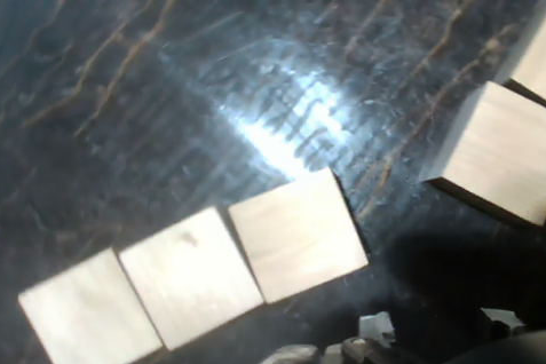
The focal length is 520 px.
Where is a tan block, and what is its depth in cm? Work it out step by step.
Pixel: (192, 281)
Opposite edges: (166, 229), (217, 326)
Size in pixels = sqrt((217 - 166)^2 + (326 - 229)^2) = 110 px
True size: about 4.9 cm
Depth = focal length * true size / size in pixels = 520 * 4.9 / 110 = 23.2 cm
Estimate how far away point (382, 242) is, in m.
0.283
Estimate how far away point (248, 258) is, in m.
0.234
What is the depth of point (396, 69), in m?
0.279
